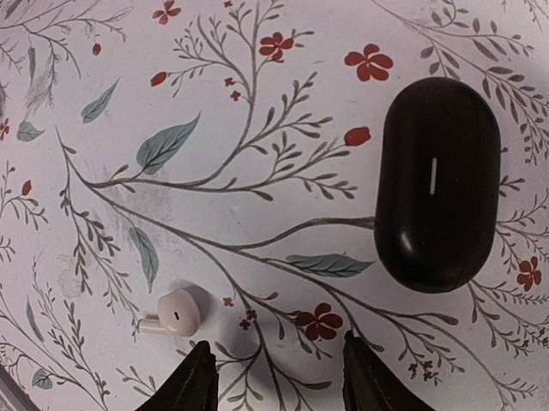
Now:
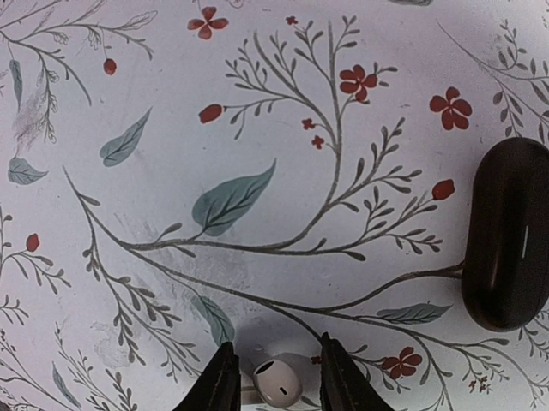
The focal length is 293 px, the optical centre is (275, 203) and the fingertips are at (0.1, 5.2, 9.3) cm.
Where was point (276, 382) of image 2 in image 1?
[174, 307]
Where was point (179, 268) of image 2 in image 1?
[123, 202]
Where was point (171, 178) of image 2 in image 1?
[125, 129]
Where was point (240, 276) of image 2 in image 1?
[166, 210]
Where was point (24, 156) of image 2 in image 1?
[30, 119]
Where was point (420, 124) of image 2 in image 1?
[333, 77]
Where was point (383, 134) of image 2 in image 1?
[294, 87]
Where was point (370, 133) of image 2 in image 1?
[282, 86]
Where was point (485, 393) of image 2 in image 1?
[433, 383]
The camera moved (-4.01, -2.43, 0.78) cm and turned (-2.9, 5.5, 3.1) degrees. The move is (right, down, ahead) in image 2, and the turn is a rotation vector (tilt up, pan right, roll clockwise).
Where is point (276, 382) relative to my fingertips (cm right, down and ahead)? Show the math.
In image 1: (174, 307)
Lens distortion: noticeable, but triangulation still works here
Without the rotation = (174, 307) rotated by (2.9, -5.5, -3.1) degrees = (149, 300)
Shift in x = 149 - 276 = -127 px
Pixels from centre = 149 - 275 = -126 px
Depth = (focal length · move right - pixels from centre · move ahead) / shift = (293 · (-4.01) - (-126) · 0.78) / (-127) = (-1174.93 - (-98.28)) / (-127) = -1076.65 / (-127) = 8.5 cm
Right of the camera ≈ 0.0 cm
Down from the camera ≈ 5.9 cm
From the fingertips = (right, down, depth) - fingertips = (0.0, 5.9, 8.5) - (0.1, 5.2, 9.3) = (-0.1, 0.7, -0.8) cm
Is that point where the fingertips would close? yes
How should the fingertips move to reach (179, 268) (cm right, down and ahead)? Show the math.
In image 1: (123, 202)
Lens distortion: too large to triangulate
Depth by eye ≈ 9.6 cm
Right of the camera ≈ -3.3 cm
Down from the camera ≈ 2.2 cm
From the fingertips = (right, down, depth) - fingertips = (-3.3, 2.2, 9.6) - (0.1, 5.2, 9.3) = (-3.4, -3.0, 0.3) cm
Is that point where the fingertips would close? no
